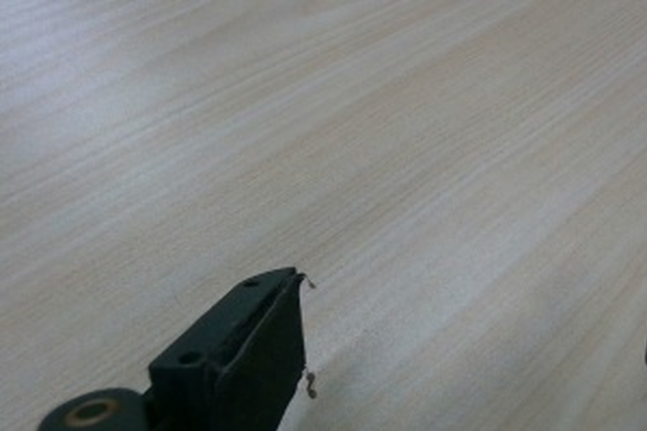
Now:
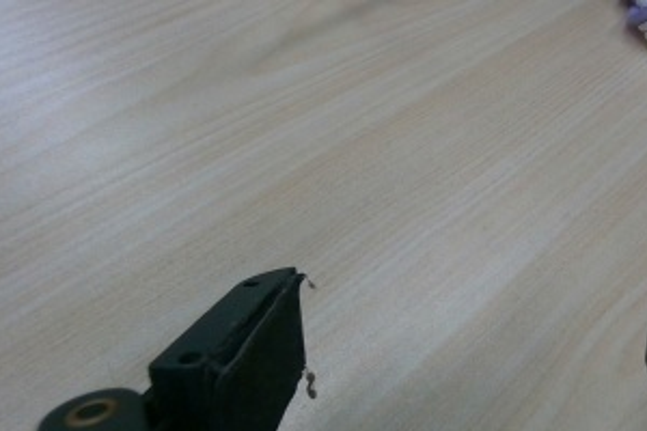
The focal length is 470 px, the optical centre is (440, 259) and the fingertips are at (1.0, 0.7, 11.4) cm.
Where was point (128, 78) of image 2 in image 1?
[162, 25]
